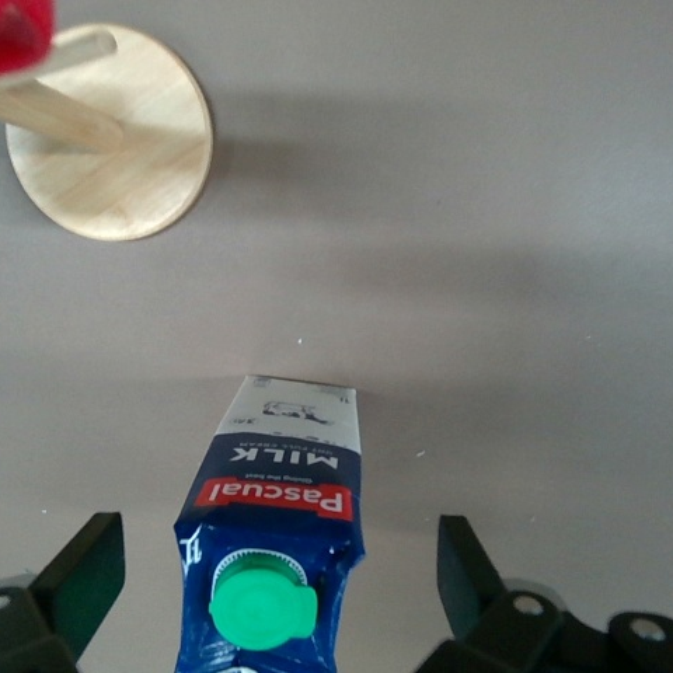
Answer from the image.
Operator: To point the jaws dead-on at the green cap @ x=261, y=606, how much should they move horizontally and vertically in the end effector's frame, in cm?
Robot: left 0.7 cm and down 2.6 cm
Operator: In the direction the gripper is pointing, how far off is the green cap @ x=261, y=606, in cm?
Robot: 1.2 cm
